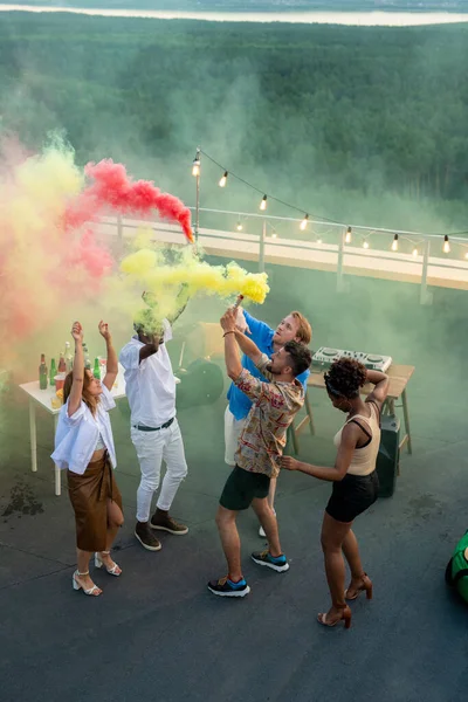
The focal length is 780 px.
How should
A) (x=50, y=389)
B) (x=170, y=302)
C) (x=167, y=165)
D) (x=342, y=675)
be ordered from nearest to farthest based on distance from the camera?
(x=342, y=675), (x=170, y=302), (x=50, y=389), (x=167, y=165)

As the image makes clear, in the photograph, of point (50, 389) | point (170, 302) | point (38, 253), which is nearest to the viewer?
point (170, 302)

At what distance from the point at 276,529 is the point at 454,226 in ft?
59.6

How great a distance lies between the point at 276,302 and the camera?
10.4m

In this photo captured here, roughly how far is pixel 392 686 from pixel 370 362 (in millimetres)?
2835

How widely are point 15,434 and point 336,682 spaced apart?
11.9ft

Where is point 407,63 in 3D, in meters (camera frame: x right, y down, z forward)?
(4.90, -8.10, 21.91)

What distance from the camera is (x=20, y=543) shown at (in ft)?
16.1

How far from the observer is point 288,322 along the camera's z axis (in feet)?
14.9

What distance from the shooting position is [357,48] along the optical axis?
70.8ft

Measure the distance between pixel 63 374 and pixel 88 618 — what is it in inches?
75.0

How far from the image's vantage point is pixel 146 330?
4.46 meters

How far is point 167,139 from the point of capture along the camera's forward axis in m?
22.5

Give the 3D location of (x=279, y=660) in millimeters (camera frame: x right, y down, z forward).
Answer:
(231, 1585, 3979)

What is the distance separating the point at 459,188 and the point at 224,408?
1730cm

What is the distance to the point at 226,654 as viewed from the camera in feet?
13.1

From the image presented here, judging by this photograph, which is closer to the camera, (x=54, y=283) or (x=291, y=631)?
(x=291, y=631)

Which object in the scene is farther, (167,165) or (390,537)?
(167,165)

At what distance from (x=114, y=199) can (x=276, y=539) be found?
2.87 meters

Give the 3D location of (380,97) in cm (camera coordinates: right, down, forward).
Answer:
(419, -723, 2217)

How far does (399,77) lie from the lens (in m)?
22.1

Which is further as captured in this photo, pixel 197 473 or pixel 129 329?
pixel 129 329

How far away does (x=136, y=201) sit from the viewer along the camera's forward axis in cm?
576
